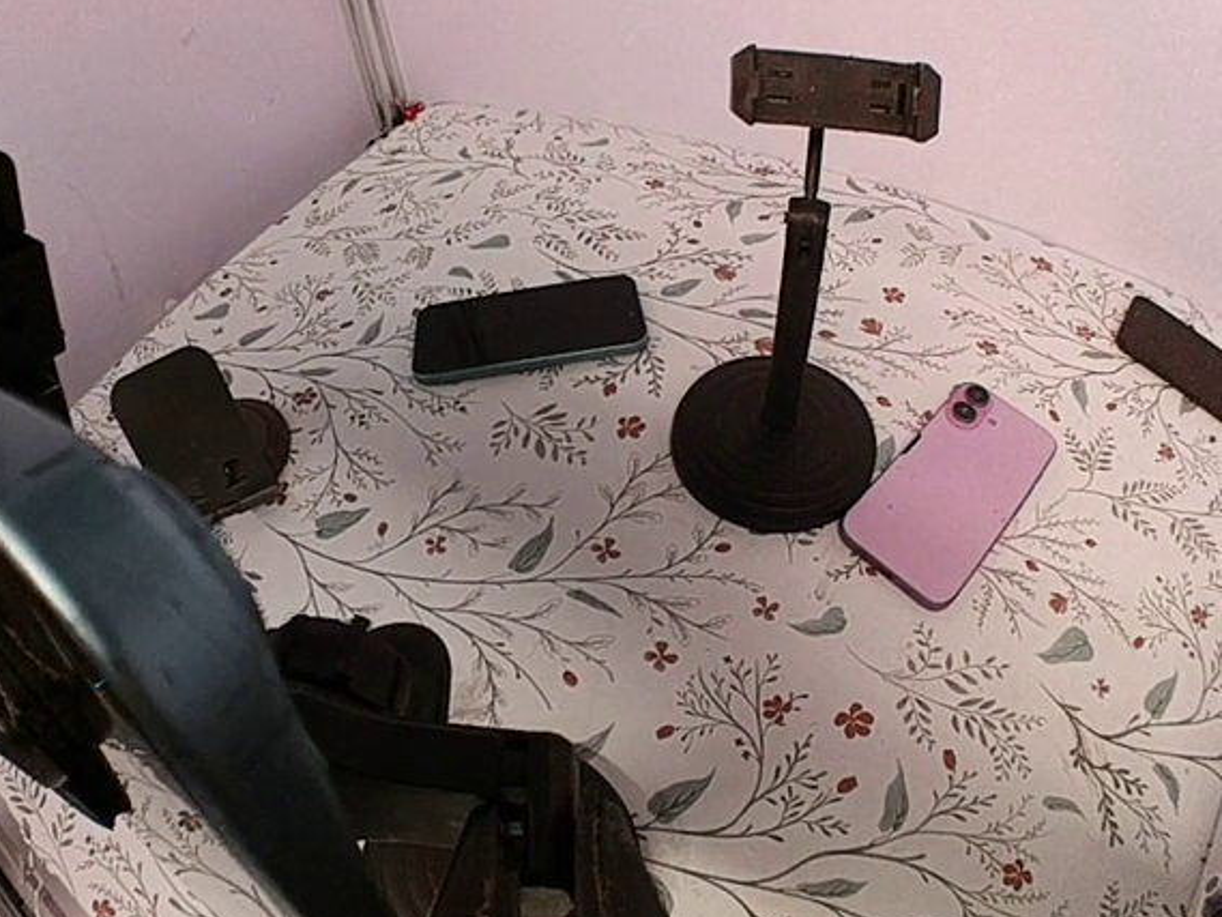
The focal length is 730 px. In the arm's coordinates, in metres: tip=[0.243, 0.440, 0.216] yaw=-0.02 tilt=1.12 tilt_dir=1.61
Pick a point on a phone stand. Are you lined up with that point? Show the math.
Phone stand: pixel (772, 443)
Where the gripper would land, going straight down: (546, 833)
Error right in the image ≈ 0.095 m
Error up in the image ≈ 0.214 m
Image right, in the arm's axes = (cos(yaw), sin(yaw)) = (cos(-0.02), sin(-0.02)) = (1.000, -0.020)
Image up, in the arm's axes = (-sin(yaw), cos(yaw)) = (0.020, 1.000)
Move = error right · image right + error up · image up = 0.095 · (1.000, -0.020) + 0.214 · (0.020, 1.000) = (0.099, 0.212) m
Target = tip + move = (0.243, 0.440) + (0.099, 0.212) = (0.342, 0.652) m
Length of the move = √(0.099² + 0.212²) = 0.234 m
Lined up (within 0.02 m)? 0.234 ≥ 0.02, so no
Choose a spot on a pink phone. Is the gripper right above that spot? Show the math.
Pink phone: pixel (933, 516)
Where the gripper would land, going straight down: (546, 833)
Error right in the image ≈ 0.173 m
Error up in the image ≈ 0.165 m
Image right, in the arm's axes = (cos(yaw), sin(yaw)) = (cos(-0.02), sin(-0.02)) = (1.000, -0.020)
Image up, in the arm's axes = (-sin(yaw), cos(yaw)) = (0.020, 1.000)
Move = error right · image right + error up · image up = 0.173 · (1.000, -0.020) + 0.165 · (0.020, 1.000) = (0.176, 0.162) m
Target = tip + move = (0.243, 0.440) + (0.176, 0.162) = (0.419, 0.602) m
Length of the move = √(0.176² + 0.162²) = 0.239 m
Lined up (within 0.02 m)? 0.239 ≥ 0.02, so no
